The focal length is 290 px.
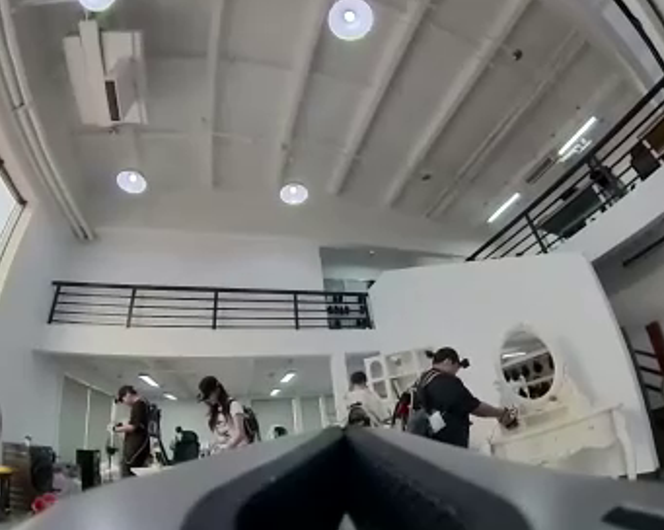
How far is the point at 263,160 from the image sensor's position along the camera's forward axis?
5.57m

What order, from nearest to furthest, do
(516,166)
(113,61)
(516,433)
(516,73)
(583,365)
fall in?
(516,433) < (583,365) < (113,61) < (516,73) < (516,166)

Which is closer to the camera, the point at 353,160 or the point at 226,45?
the point at 226,45

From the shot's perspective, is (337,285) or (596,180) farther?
(337,285)

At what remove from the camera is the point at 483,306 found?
119.86 inches

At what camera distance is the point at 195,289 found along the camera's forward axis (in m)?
4.82

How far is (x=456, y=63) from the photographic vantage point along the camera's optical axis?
14.295 ft

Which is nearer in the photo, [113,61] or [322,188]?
[113,61]

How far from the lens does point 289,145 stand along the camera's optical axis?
17.094 ft

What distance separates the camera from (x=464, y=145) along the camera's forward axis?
5742 mm

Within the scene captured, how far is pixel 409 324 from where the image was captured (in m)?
4.38

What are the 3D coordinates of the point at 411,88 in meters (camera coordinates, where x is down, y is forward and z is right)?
(-3.170, 4.762, 1.402)

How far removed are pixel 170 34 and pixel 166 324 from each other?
4.47 meters

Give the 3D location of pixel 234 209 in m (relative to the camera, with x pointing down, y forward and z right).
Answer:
(-1.161, 5.890, -2.006)

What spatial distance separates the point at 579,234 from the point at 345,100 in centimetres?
434.2

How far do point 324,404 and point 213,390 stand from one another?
19.664ft

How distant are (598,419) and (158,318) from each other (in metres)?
5.66

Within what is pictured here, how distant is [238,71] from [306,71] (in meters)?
1.06

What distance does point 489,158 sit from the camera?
19.632ft

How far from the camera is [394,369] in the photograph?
3710 millimetres

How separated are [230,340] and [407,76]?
536.1 cm

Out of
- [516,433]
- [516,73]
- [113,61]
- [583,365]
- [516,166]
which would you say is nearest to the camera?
[516,433]

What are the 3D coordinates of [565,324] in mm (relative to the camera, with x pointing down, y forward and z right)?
(492, 2120, 2043)
